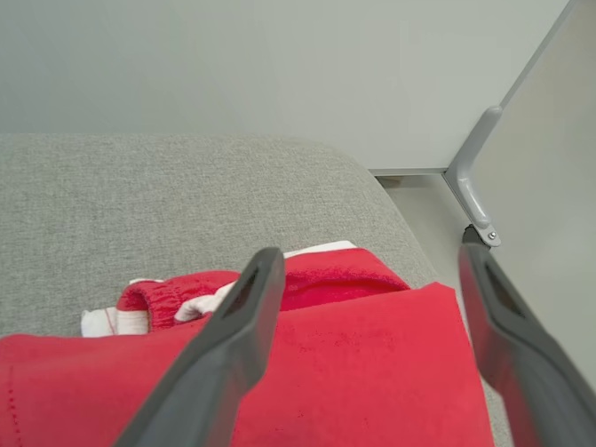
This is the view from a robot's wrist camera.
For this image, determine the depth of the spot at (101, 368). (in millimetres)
approx. 155 millimetres

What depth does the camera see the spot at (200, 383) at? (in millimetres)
approx. 77 millimetres

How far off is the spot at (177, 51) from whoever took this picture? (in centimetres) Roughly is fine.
approx. 57 centimetres

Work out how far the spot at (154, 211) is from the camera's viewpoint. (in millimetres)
approx. 290 millimetres

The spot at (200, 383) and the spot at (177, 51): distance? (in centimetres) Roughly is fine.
approx. 57 centimetres

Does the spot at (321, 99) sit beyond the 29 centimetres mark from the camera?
yes

